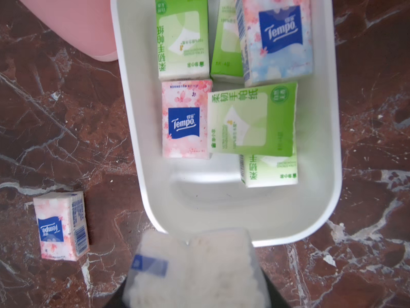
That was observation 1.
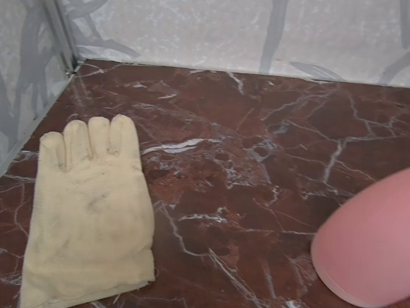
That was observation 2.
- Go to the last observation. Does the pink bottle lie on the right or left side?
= right
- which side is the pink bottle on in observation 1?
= left
